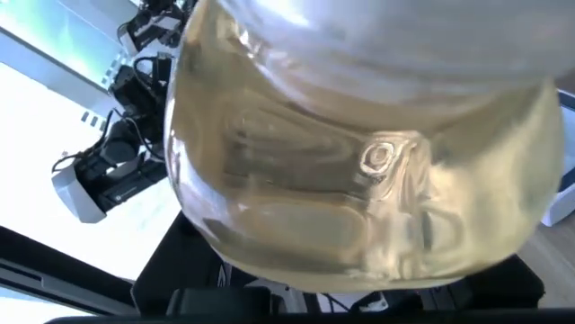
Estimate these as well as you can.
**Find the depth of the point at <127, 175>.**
About 25.5 inches.

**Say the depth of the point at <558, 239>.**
About 12.1 inches.

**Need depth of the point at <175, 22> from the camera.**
About 63.1 inches.

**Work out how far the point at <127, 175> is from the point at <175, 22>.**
About 50.1 inches.

